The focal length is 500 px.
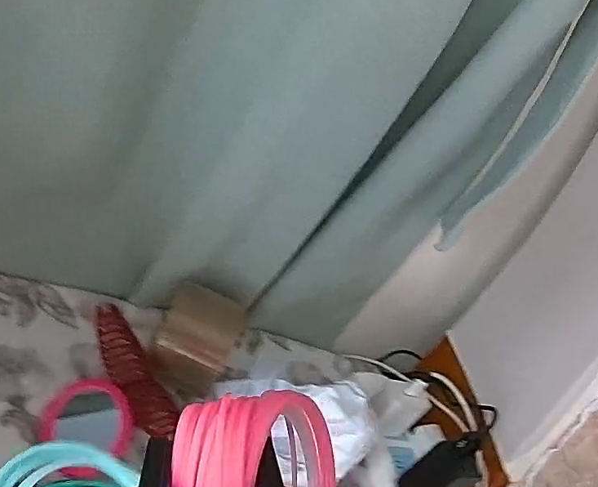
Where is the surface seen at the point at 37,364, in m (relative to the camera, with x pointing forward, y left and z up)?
(0.343, 0.202, -0.091)

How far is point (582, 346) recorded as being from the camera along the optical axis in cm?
38.1

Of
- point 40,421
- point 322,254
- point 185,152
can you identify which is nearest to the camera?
point 40,421

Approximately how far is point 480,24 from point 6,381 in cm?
44.2

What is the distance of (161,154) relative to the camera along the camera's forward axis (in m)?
0.366

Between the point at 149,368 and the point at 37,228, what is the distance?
5.85 inches

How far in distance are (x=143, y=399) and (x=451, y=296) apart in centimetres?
36.1

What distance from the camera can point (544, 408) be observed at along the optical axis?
39.2 cm

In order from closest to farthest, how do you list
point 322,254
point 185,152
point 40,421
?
point 40,421
point 185,152
point 322,254

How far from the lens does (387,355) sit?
1.960 feet

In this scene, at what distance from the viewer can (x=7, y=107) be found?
0.288 metres

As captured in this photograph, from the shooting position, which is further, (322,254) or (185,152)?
(322,254)

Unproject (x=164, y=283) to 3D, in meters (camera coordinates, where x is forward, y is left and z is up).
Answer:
(0.413, 0.113, -0.033)

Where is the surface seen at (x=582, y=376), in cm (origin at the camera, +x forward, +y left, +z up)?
(37.1, -24.9, -10.0)

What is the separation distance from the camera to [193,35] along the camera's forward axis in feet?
1.011

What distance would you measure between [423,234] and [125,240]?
0.276 meters

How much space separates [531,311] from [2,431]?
1.510 feet

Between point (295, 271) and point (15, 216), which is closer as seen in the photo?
point (15, 216)

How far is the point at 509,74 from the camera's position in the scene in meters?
0.337

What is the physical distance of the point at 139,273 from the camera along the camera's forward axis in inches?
16.45

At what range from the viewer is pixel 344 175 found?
1.224 feet

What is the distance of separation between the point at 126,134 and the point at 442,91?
23.8cm

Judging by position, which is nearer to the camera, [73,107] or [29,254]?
[73,107]
